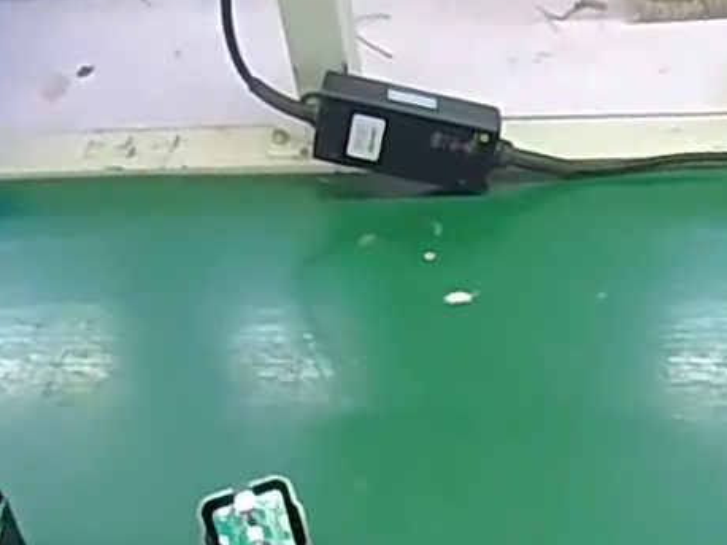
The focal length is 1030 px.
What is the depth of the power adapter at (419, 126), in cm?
66.3
